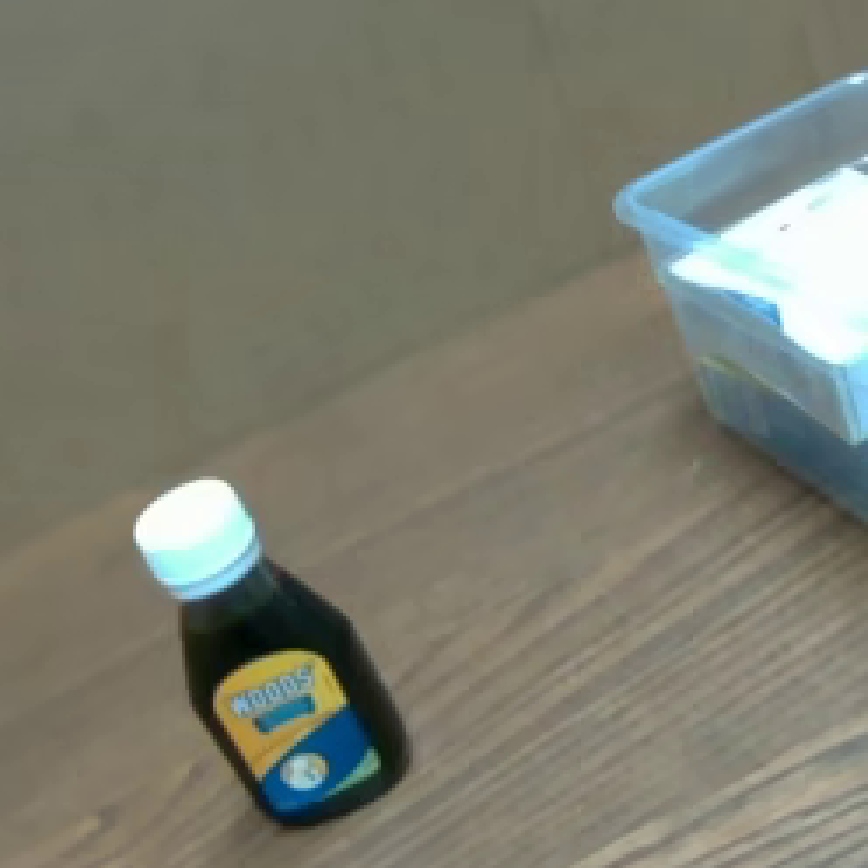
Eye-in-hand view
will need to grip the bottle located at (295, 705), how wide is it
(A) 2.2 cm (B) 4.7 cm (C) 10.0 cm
B
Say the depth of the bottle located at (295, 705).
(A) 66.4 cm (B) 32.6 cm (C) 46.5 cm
B
